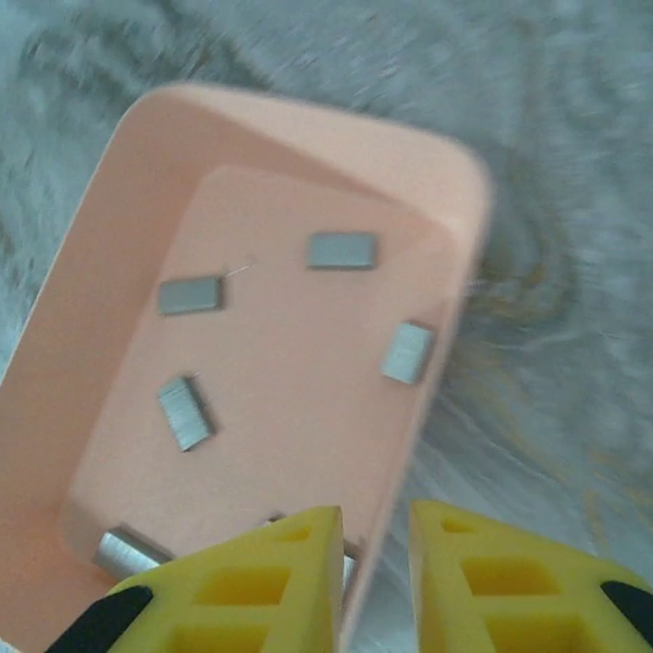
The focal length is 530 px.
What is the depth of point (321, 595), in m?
0.067
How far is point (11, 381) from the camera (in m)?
0.170
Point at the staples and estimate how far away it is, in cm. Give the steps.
Pixel: (343, 248)
Endpoints: (308, 250), (376, 252)
Size in pixels = √((376 - 308)² + (252 - 250)²) = 68 px
Physical size ≈ 2.6 cm
Distance = focal length × physical size / size in pixels = 530 × 2.6 / 68 = 20.3 cm
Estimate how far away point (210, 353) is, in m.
0.203
